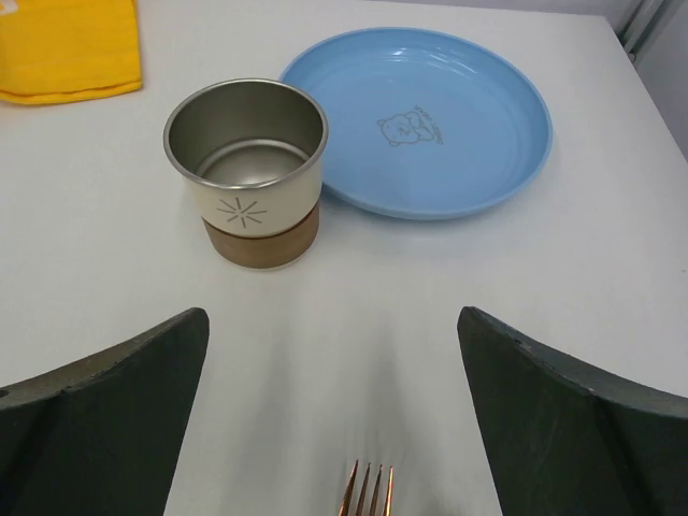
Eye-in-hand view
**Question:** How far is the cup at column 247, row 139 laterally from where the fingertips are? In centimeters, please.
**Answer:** Approximately 5.2 cm left.

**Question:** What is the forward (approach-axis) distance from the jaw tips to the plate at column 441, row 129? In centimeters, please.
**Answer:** 19.9 cm from the fingertips.

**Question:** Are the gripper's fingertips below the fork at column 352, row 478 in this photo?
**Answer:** No.

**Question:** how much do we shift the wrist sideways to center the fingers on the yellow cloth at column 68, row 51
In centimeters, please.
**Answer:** Approximately 23.1 cm left.

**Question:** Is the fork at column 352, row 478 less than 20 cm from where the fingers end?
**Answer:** yes

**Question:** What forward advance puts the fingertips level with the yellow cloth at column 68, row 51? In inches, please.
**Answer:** Something like 11.3 in.

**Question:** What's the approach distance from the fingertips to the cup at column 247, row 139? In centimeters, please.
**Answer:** 13.2 cm forward.

